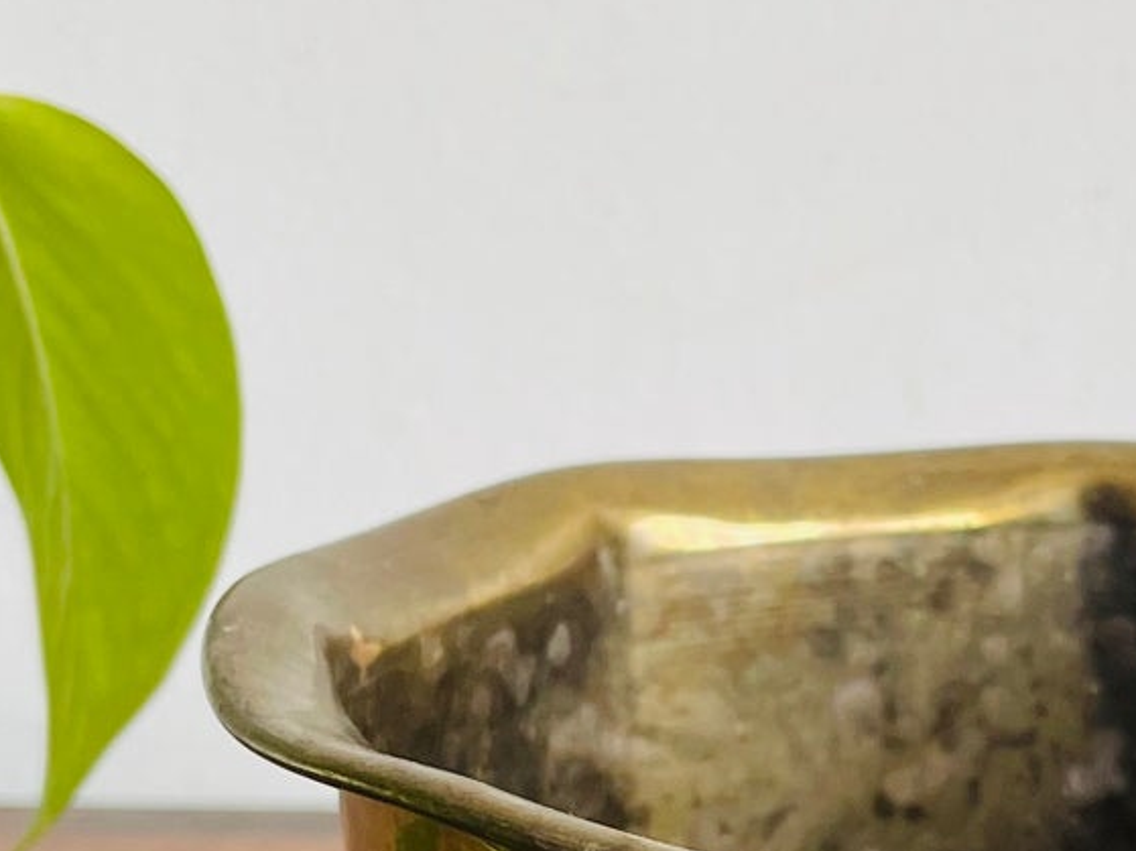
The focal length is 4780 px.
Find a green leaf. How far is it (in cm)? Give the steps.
Pixel: (74, 384)
Opposite edges: (3, 96), (151, 691)
Span in the image = sqrt((151 - 3)^2 + (691 - 96)^2) = 613 px
Real span: about 5.7 cm
Depth = focal length * real span / span in the image = 4780 * 5.7 / 613 = 44.4 cm
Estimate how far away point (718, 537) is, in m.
0.539
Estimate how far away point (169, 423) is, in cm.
44.6
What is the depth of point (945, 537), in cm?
55.3
